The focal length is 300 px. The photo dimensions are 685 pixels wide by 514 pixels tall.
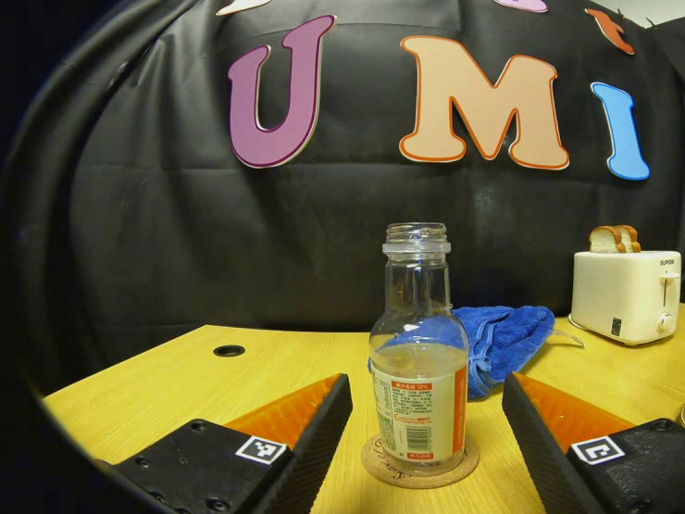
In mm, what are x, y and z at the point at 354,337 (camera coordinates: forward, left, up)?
(479, -14, -151)

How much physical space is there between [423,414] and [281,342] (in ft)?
1.212

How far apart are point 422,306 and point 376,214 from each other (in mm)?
353

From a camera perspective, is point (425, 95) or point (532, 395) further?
point (425, 95)

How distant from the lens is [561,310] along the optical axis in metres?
0.451

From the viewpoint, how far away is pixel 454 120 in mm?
443

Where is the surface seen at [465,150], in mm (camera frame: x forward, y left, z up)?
(441, -198, 209)

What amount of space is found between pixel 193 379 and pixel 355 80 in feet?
1.931

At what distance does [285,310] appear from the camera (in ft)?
1.719

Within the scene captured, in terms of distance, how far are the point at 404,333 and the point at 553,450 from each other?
9.2 cm

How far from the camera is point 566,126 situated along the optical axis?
409 mm

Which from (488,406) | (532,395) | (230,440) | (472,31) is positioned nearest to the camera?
(230,440)

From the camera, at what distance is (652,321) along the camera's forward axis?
22.4 cm

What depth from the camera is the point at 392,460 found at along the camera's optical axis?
0.491 ft

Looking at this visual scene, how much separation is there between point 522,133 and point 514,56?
0.221 meters

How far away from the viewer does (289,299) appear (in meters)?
0.519

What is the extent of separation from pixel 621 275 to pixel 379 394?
1.295 feet

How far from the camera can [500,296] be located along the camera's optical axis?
1.537 feet

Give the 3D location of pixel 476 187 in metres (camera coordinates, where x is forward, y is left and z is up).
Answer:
(0.450, -0.221, 0.136)

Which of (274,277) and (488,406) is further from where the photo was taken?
(274,277)

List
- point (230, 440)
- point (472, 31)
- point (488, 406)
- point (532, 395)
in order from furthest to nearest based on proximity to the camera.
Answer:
point (472, 31) → point (488, 406) → point (532, 395) → point (230, 440)

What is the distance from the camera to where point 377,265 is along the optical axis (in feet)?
1.601

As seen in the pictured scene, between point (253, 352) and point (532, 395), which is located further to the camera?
point (253, 352)
